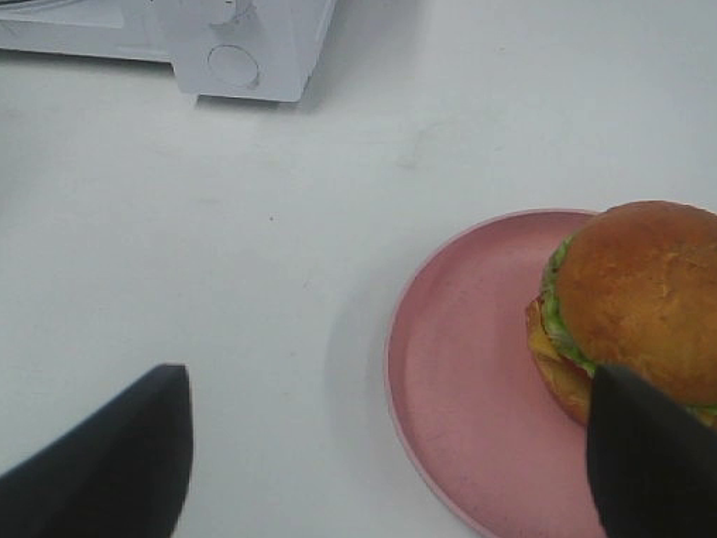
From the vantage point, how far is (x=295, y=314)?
16.71 inches

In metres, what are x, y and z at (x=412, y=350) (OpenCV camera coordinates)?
(0.031, 0.046, 0.397)

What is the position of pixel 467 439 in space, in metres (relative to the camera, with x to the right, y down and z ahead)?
(0.057, 0.088, 0.368)

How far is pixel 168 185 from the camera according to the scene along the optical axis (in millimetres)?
495

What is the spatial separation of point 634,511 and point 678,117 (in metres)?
0.488

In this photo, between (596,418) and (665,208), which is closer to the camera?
(596,418)

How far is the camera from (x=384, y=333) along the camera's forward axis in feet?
1.353

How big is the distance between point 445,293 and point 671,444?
322 millimetres

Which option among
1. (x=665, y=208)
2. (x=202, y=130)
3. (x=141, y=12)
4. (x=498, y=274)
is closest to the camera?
(x=665, y=208)

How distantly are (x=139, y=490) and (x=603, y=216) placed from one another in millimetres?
294

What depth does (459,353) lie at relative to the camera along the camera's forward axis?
1.304 feet

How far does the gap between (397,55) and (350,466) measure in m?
0.354

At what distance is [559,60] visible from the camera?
571mm

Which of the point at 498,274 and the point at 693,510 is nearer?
the point at 693,510

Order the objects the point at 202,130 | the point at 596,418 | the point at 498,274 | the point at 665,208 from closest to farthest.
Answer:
the point at 596,418
the point at 665,208
the point at 498,274
the point at 202,130

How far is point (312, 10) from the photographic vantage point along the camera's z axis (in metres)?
0.520

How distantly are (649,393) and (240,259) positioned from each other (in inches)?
14.40

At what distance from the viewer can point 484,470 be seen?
0.358 metres

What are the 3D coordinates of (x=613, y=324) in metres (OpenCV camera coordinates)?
(0.114, 0.025, 0.313)

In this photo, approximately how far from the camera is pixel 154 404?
0.102m

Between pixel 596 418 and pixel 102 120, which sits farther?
pixel 102 120

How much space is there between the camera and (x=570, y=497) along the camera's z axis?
1.143ft

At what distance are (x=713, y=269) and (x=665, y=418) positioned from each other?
0.233 m
